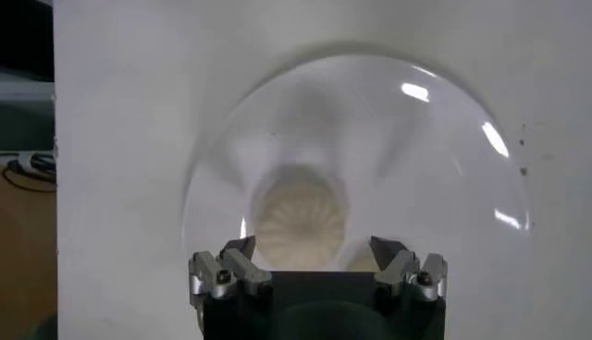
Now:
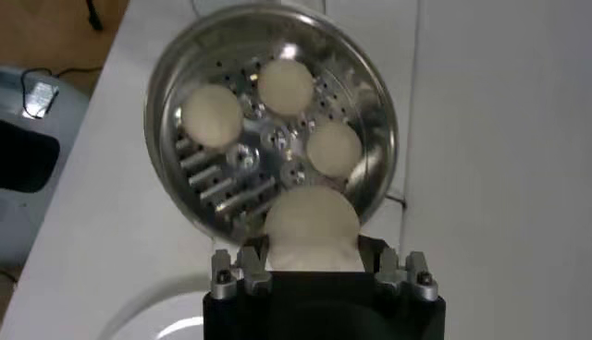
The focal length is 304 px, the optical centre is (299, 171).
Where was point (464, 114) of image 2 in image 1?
out of view
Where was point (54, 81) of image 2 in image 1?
out of view
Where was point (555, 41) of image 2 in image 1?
out of view
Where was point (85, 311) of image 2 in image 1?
[161, 127]
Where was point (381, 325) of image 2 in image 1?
on the gripper
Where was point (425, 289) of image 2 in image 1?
on the gripper
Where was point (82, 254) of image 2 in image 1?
[129, 44]
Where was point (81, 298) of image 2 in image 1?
[150, 109]
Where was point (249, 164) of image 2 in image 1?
out of view
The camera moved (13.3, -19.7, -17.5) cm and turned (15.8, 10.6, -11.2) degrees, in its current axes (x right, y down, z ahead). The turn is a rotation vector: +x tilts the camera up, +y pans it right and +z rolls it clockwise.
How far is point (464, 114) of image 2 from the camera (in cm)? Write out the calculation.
Match in image 1: out of view, so can't triangulate
Depth by eye ≈ 52.5 cm
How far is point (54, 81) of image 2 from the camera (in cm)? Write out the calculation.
Match in image 1: out of view, so can't triangulate
Depth by eye ≈ 95.5 cm
